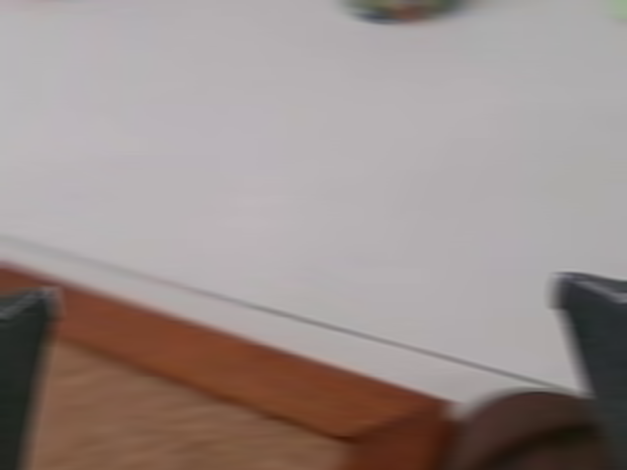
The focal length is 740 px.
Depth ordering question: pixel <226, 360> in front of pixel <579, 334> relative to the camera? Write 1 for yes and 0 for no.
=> 0
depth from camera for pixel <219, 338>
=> 7.6 inches.
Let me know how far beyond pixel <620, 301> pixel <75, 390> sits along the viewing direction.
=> 3.8 inches.
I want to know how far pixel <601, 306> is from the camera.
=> 3.7 inches.
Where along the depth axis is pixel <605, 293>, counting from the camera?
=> 3.7 inches.
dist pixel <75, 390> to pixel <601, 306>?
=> 5.4 inches.
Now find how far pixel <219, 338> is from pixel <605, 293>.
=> 4.7 inches.
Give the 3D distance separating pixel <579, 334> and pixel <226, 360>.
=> 4.2 inches.
